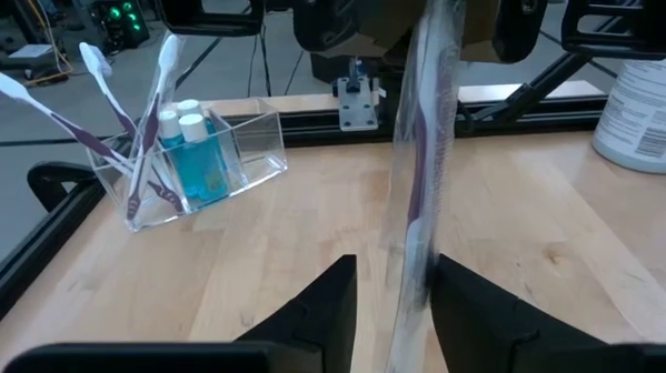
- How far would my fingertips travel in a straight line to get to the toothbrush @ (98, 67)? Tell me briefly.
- Something like 37.0 centimetres.
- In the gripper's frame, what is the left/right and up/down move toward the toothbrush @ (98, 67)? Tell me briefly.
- Go 25.4 centimetres left and 6.2 centimetres up.
